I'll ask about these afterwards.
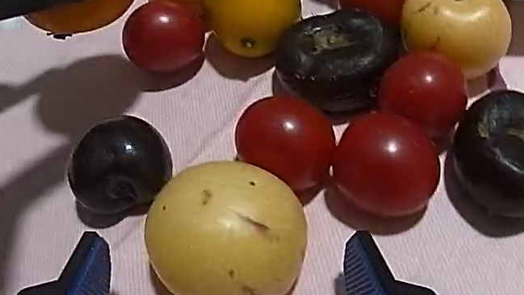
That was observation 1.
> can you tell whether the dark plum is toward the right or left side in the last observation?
left
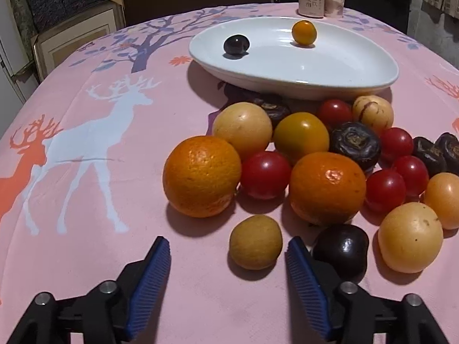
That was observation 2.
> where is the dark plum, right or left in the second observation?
right
